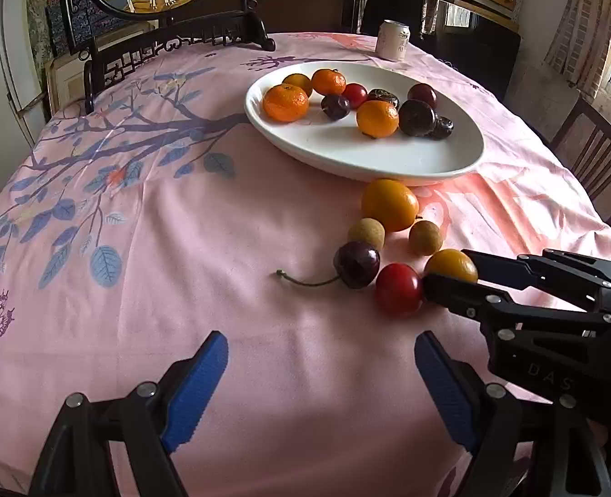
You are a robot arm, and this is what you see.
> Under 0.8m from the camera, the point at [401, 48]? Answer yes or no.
yes
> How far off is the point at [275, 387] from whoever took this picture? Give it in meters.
0.130
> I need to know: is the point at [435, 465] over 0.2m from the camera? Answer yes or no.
no
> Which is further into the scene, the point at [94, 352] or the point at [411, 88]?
point at [411, 88]
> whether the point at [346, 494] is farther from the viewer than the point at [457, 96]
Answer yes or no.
no
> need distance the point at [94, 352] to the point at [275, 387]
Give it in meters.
0.118
